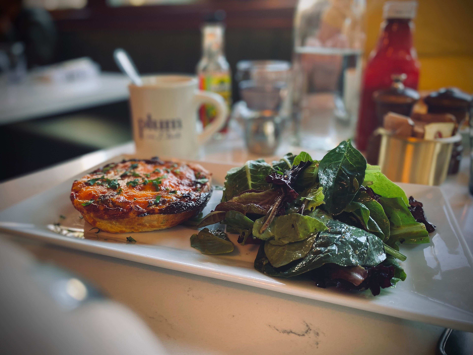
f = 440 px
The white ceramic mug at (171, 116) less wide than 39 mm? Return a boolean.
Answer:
false
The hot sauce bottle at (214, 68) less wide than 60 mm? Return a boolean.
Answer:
true
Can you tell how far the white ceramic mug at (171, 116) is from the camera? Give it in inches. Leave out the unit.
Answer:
18.7
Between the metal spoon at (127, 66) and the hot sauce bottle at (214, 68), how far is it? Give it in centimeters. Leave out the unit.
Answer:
13.7
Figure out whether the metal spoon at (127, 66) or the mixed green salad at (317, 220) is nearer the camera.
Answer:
mixed green salad
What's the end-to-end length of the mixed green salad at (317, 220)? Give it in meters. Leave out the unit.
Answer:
0.173
